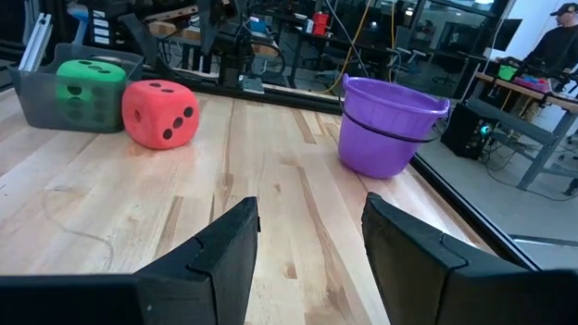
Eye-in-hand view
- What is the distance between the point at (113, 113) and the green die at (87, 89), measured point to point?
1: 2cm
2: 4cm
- 2
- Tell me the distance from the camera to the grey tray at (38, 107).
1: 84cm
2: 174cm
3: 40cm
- 3
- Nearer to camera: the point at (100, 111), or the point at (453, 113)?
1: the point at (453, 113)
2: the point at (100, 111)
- 2
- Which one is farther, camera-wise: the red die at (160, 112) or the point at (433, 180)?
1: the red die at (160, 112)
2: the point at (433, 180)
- 2
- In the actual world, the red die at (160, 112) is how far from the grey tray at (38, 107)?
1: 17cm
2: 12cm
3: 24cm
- 1
